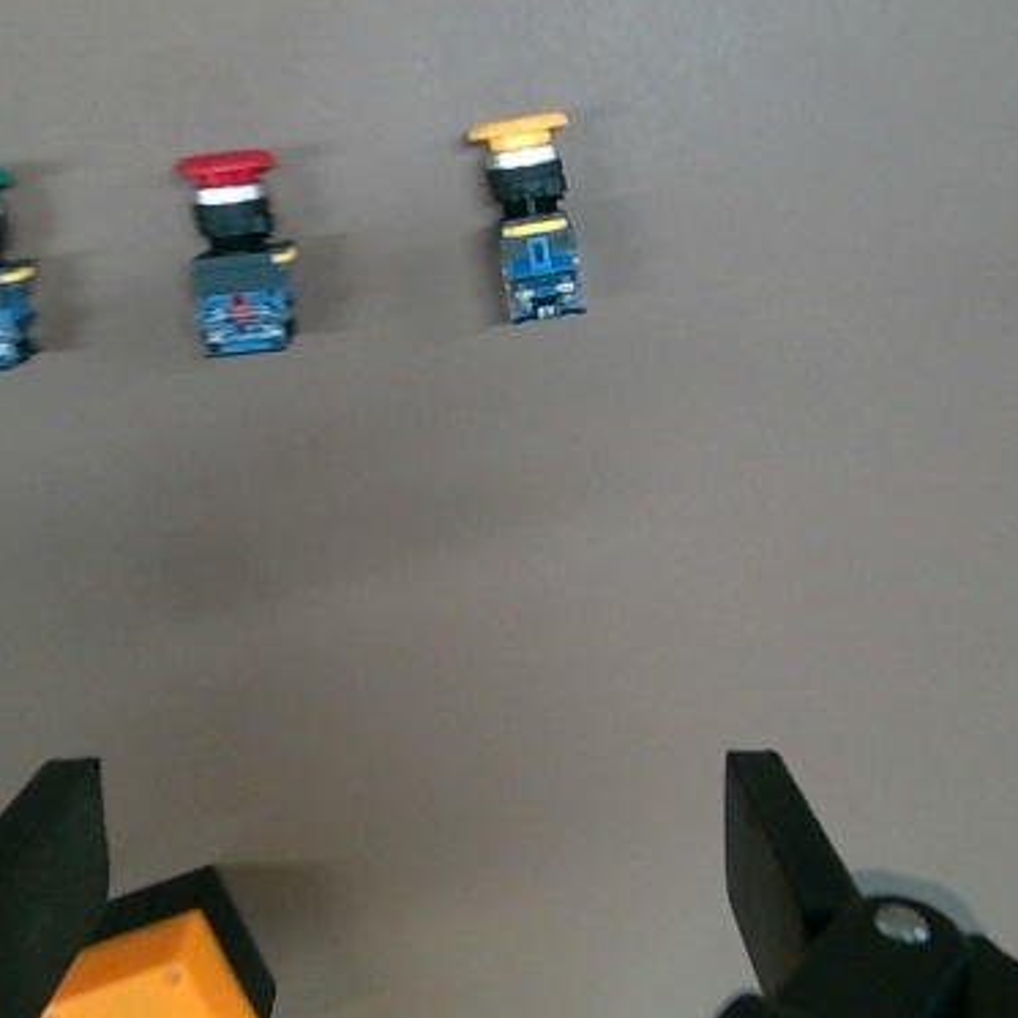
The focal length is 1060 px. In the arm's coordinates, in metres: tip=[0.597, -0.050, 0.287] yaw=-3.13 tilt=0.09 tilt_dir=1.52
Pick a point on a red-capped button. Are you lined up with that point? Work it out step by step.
Red-capped button: pixel (244, 165)
Where the gripper would land: (455, 390)
Offset right in the image ≈ -0.078 m
Offset up in the image ≈ 0.095 m
Image right, in the arm's axes = (cos(yaw), sin(yaw)) = (cos(-3.13), sin(-3.13)) = (-1.000, -0.012)
Image up, in the arm's axes = (-sin(yaw), cos(yaw)) = (0.012, -1.000)
Move = offset right × image right + offset up × image up = -0.078 × (-1.000, -0.012) + 0.095 × (0.012, -1.000) = (0.079, -0.094) m
Target = tip + move = (0.597, -0.050) + (0.079, -0.094) = (0.676, -0.144) m
Distance to move = √(0.079² + (-0.094)²) = 0.123 m
Lined up (within 0.02 m)? 0.123 ≥ 0.02, so no
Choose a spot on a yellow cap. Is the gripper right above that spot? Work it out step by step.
Yellow cap: pixel (522, 132)
Where the gripper would land: (455, 390)
Offset right in the image ≈ 0.028 m
Offset up in the image ≈ 0.106 m
Image right, in the arm's axes = (cos(yaw), sin(yaw)) = (cos(-3.13), sin(-3.13)) = (-1.000, -0.012)
Image up, in the arm's axes = (-sin(yaw), cos(yaw)) = (0.012, -1.000)
Move = offset right × image right + offset up × image up = 0.028 × (-1.000, -0.012) + 0.106 × (0.012, -1.000) = (-0.027, -0.106) m
Target = tip + move = (0.597, -0.050) + (-0.027, -0.106) = (0.570, -0.156) m
Distance to move = √((-0.027)² + (-0.106)²) = 0.109 m
Lined up (within 0.02 m)? 0.109 ≥ 0.02, so no
